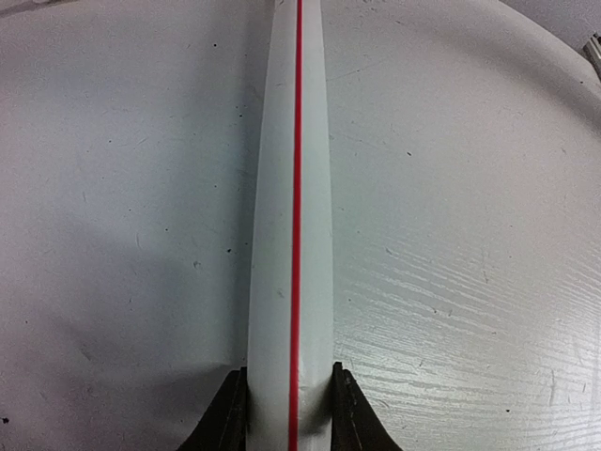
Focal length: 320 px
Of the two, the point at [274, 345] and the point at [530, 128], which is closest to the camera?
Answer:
the point at [274, 345]
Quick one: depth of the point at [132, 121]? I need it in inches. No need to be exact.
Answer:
approximately 5 inches
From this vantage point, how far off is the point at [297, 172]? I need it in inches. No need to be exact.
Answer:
approximately 4 inches
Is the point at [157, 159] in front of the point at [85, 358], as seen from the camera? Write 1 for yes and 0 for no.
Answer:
0
